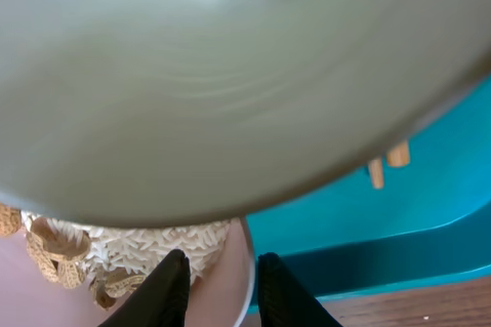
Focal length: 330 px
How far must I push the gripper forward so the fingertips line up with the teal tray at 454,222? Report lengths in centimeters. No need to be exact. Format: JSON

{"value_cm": 3}

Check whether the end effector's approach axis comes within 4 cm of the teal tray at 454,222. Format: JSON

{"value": false}

